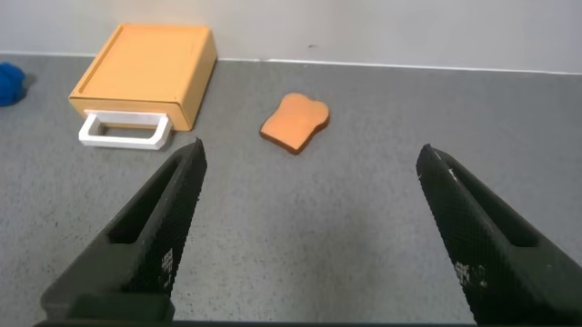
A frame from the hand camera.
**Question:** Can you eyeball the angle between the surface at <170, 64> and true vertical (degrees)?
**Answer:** 89

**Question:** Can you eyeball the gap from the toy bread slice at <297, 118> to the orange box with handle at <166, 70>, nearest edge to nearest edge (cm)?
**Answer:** 12.1

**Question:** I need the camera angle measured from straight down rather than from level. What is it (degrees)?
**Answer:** 33

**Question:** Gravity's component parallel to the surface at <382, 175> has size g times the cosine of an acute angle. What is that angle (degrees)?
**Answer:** 90

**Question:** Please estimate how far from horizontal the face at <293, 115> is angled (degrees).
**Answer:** 1

